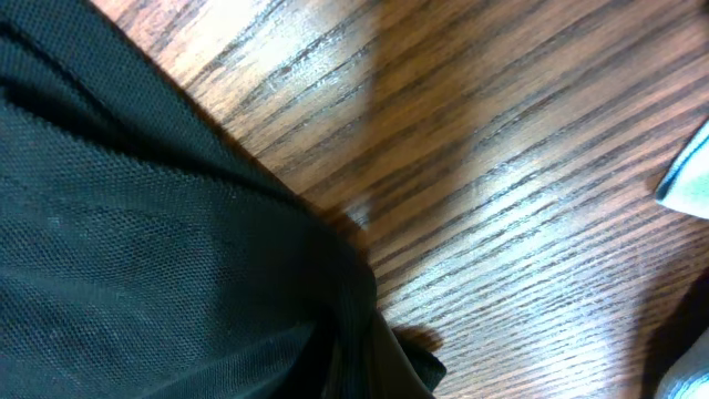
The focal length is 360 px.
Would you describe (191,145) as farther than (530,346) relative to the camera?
No

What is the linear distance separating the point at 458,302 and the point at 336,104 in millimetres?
59

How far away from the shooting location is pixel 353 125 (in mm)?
73

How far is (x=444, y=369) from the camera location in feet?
0.344

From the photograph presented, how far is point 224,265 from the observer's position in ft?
0.284

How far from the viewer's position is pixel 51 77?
0.069 m

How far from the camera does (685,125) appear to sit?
6.7cm

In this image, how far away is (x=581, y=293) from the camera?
0.089 meters

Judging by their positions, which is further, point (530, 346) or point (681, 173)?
point (530, 346)

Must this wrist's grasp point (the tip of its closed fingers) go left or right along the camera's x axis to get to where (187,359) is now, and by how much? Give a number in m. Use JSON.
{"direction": "left", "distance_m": 0.045}

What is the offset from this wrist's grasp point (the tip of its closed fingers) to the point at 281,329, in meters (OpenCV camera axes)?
(-0.019, 0.001, 0.003)

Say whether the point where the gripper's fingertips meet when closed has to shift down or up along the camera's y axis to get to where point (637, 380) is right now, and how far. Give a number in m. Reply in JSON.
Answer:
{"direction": "down", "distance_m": 0.018}

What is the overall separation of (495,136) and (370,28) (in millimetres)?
32

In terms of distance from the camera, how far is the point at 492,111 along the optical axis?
0.069 metres

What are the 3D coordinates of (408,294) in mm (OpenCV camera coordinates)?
(15, 25, 94)

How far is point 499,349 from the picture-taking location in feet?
0.331

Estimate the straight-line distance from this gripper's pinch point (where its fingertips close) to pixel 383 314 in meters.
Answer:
0.010

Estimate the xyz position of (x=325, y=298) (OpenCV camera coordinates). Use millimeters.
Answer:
(-7, 26, 91)

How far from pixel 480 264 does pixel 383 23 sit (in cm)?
5.8

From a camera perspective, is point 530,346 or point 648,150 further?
point 530,346

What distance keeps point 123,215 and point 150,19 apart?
0.041 meters

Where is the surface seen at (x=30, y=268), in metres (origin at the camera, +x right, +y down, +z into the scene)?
(-0.077, 0.017, 0.085)

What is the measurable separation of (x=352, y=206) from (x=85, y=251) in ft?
0.206

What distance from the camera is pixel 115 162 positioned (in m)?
0.072

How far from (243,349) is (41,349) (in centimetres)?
5.5
